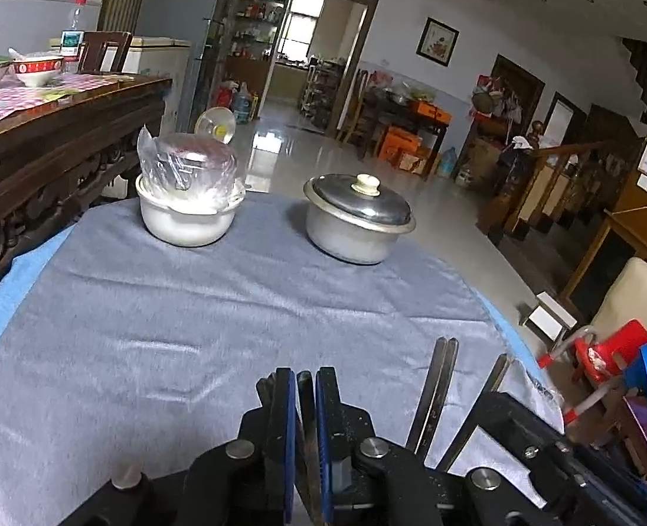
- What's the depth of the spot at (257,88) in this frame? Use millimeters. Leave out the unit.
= 4273
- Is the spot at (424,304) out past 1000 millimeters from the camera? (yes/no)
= no
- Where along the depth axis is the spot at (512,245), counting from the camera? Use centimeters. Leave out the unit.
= 287.1
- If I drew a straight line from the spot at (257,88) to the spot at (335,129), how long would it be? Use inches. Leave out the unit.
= 46.1
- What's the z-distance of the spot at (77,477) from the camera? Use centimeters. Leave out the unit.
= 21.7
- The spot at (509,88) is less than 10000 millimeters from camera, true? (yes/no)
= yes
